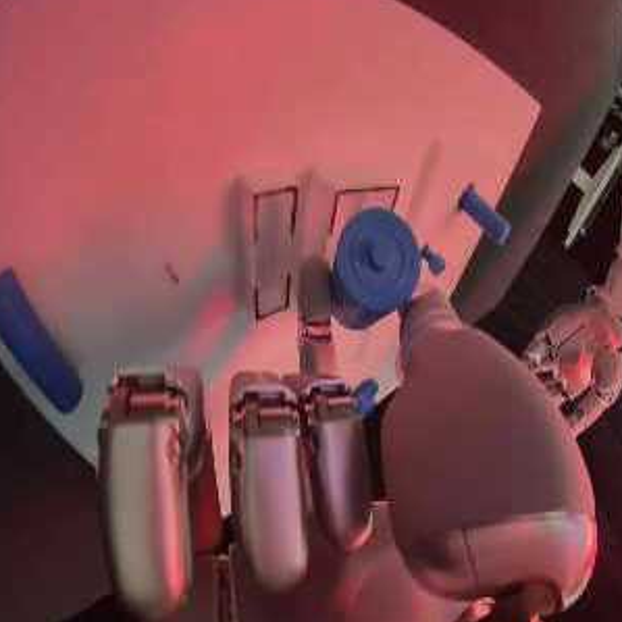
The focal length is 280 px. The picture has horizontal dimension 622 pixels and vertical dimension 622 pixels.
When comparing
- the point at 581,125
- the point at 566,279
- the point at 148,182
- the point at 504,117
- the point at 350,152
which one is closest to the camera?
the point at 148,182

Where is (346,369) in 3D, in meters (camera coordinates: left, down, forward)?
(-0.033, 0.044, 0.260)

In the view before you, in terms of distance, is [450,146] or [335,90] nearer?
[335,90]

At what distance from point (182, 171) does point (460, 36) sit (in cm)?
14.2

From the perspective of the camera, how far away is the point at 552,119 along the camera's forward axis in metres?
0.21

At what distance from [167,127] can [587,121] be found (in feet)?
1.90

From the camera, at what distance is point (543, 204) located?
37.9 centimetres

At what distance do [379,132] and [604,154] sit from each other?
5.675 ft

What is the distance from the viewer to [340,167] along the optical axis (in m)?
0.13

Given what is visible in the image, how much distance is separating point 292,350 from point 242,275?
69 millimetres

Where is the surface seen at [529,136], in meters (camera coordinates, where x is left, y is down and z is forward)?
(-0.208, -0.149, 0.205)

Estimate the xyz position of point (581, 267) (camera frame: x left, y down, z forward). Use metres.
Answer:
(-1.807, -0.295, 1.315)

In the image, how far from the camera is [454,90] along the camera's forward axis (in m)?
0.13

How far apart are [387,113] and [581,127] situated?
45.3cm

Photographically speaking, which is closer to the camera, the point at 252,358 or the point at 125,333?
the point at 125,333

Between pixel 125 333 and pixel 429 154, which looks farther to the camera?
pixel 429 154

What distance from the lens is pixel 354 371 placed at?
277 mm

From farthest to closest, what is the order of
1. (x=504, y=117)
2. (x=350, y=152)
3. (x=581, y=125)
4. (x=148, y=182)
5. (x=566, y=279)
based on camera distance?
(x=566, y=279) > (x=581, y=125) > (x=504, y=117) > (x=350, y=152) > (x=148, y=182)

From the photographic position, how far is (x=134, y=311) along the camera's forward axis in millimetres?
109

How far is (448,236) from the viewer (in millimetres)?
217

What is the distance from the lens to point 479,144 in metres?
0.17

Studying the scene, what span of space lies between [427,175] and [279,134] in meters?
0.10

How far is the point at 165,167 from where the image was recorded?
0.09 meters
